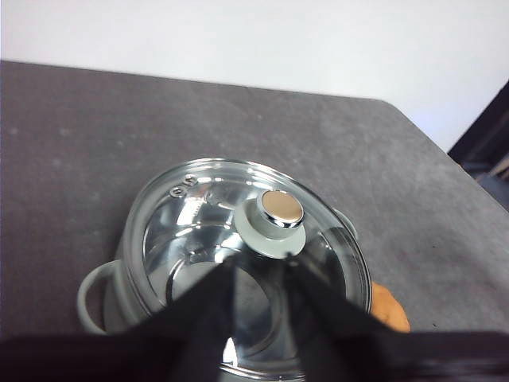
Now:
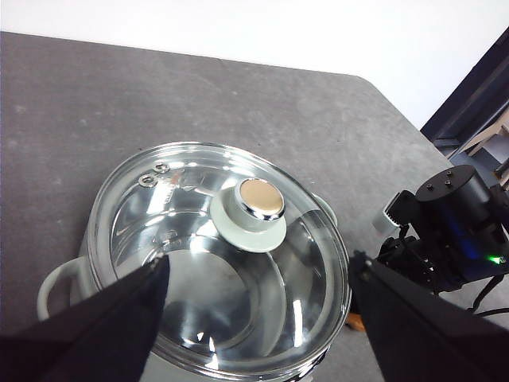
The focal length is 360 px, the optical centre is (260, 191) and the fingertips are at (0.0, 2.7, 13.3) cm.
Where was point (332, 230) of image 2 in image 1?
[352, 242]
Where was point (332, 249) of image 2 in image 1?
[352, 259]
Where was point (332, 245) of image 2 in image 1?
[352, 256]
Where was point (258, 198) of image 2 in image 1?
[279, 207]
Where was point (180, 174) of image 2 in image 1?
[207, 189]
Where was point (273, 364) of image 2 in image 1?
[292, 366]
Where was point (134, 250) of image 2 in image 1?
[163, 260]
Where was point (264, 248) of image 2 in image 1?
[284, 255]
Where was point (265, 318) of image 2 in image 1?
[286, 326]
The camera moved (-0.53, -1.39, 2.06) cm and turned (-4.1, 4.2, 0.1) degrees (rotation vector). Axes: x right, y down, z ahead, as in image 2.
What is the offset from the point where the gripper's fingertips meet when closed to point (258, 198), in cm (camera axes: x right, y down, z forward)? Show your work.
Match in image 1: (279, 207)
Lens distortion: small
Without the rotation = (279, 207) rotated by (4.1, -4.2, -0.1) degrees = (253, 181)
Disparity in y = 181 − 198 = -17 px
Pixels from centre = 181 − 191 = -10 px
Depth = (focal length × move down − pixels from centre × move ahead) / disparity = (360 × (-1.39) − (-10) × 2.06) / (-17) = (-500.4 − (-20.6)) / (-17) = -479.8 / (-17) = 28.2 cm
Right of the camera = (x − centre x) × depth / focal length = (258 − 260) × 28.2 / 360 = -0.2 cm
Down from the camera = (y − centre y) × depth / focal length = (198 − 191) × 28.2 / 360 = 0.5 cm
From the fingertips = (right, down, depth) − fingertips = (-0.2, 0.5, 28.2) − (0.0, 2.7, 13.3) = (-0.2, -2.2, 14.9) cm
Would the fingertips close on that exact spot? no
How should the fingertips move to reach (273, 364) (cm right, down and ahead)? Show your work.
Match in image 1: (292, 366)
Lens distortion: small
Without the rotation = (292, 366) rotated by (4.1, -4.2, -0.1) degrees = (265, 335)
Disparity in y = 335 − 364 = -29 px
Pixels from centre = 335 − 191 = 144 px
Depth = (focal length × move down − pixels from centre × move ahead) / disparity = (360 × (-1.39) − 144 × 2.06) / (-29) = (-500.4 − 296.64) / (-29) = -797.04 / (-29) = 27.5 cm
Right of the camera = (x − centre x) × depth / focal length = (273 − 260) × 27.5 / 360 = 1.0 cm
Down from the camera = (y − centre y) × depth / focal length = (364 − 191) × 27.5 / 360 = 13.2 cm
From the fingertips = (right, down, depth) − fingertips = (1.0, 13.2, 27.5) − (0.0, 2.7, 13.3) = (1.0, 10.5, 14.2) cm
Would the fingertips close on that exact spot? no
